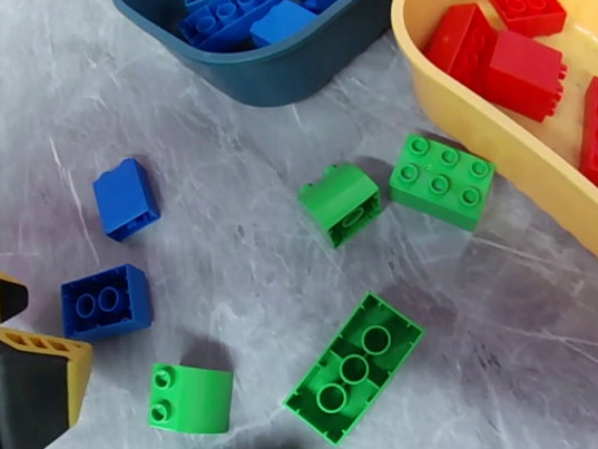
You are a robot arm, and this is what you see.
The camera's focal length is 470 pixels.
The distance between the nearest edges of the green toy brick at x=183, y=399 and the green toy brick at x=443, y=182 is 4.6 inches.
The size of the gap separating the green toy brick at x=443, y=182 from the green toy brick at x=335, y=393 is 1.9 inches.
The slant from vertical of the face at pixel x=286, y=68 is 10 degrees.
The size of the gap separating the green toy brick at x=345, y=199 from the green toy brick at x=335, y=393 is 1.2 inches.
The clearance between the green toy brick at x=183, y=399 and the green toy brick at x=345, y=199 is 3.2 inches.
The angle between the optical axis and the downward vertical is 22 degrees.
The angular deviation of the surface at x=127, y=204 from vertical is 89 degrees.
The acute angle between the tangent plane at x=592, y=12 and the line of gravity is 9 degrees.
